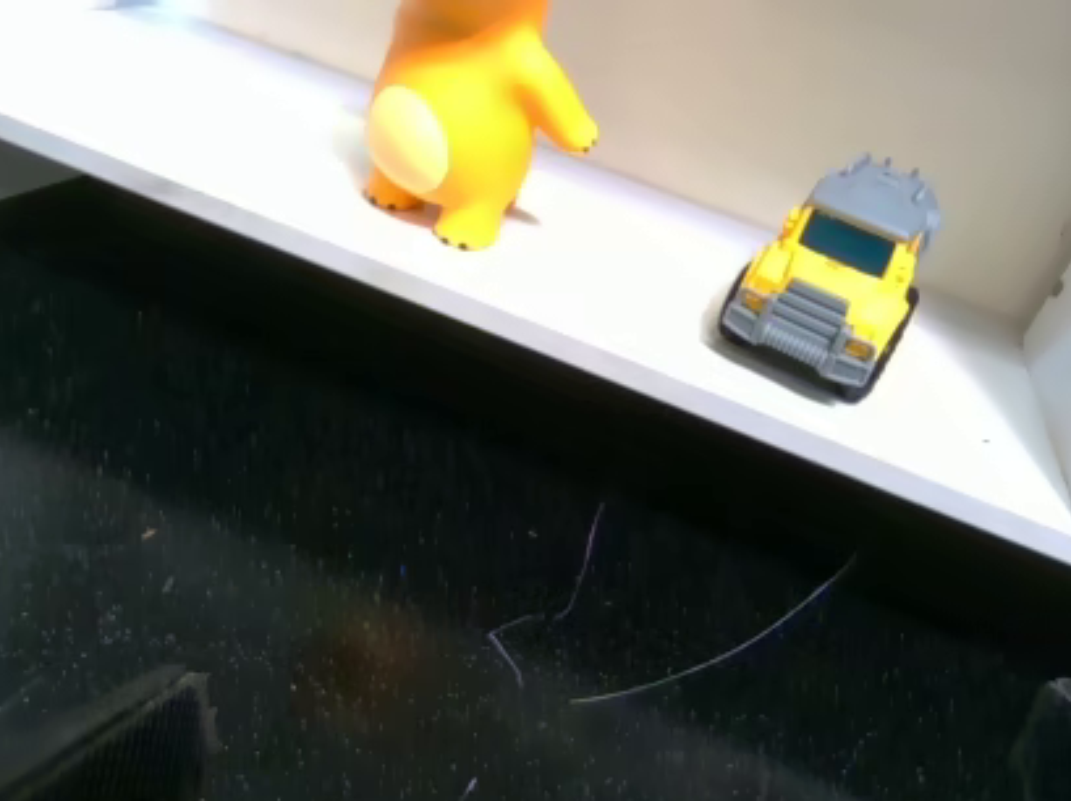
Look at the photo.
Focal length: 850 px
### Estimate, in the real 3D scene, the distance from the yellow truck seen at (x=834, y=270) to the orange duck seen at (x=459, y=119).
The distance separating the yellow truck and the orange duck is roughly 5.7 in.

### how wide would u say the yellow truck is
The yellow truck is roughly 2.1 in across.

